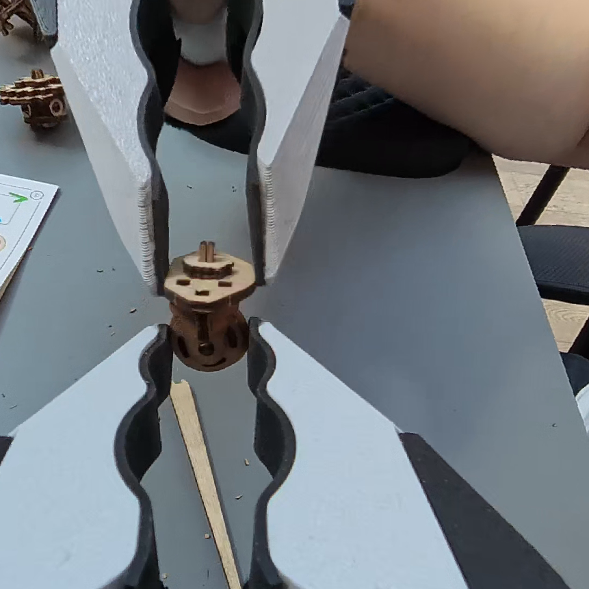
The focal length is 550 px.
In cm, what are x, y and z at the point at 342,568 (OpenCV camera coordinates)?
(0.6, 3.6, 6.9)

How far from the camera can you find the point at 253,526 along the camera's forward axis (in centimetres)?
19.0

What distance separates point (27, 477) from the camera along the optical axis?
7.8 centimetres

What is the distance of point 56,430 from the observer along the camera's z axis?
0.088 metres

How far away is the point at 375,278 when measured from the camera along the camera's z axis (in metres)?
0.291

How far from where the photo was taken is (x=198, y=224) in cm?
29.0

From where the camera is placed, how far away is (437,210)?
1.121 ft

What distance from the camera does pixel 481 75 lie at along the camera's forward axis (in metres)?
0.343

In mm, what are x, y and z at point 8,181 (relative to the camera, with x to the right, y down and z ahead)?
(-148, -56, 277)

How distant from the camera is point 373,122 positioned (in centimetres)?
35.4

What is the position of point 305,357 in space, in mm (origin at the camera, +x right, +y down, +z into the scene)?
(2, 14, 117)

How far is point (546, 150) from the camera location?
1.254ft
